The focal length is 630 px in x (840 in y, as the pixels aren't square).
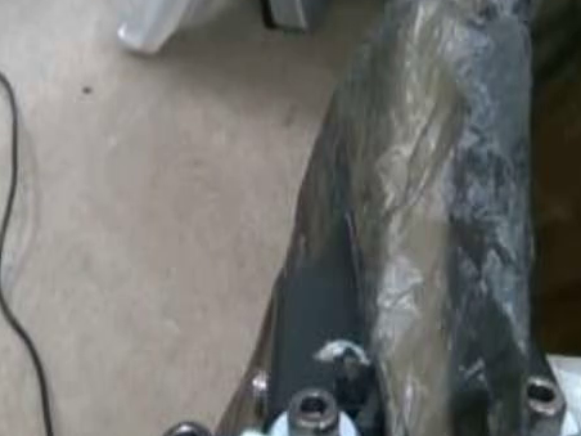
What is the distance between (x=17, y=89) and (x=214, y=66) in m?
0.282

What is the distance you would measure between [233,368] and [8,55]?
1.894 ft

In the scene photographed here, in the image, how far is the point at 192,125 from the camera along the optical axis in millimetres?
800

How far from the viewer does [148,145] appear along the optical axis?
0.791 m

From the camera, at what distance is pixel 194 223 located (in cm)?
70.8

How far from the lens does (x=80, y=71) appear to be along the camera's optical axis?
0.897 m

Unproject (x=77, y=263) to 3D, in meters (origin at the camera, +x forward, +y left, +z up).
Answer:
(0.702, 0.235, -0.038)

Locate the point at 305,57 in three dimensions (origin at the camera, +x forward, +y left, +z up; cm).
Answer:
(84.2, -2.1, 15.8)

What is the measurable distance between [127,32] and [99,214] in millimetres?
233

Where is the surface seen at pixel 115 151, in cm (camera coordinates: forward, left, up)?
(79.7, 21.8, 6.2)

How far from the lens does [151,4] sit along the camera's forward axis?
0.836m

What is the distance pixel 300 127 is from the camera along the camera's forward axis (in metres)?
0.766

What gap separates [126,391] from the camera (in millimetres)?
602

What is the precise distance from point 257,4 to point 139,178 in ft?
0.935

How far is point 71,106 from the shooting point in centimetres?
85.9

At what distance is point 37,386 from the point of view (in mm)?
621

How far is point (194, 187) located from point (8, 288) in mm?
221
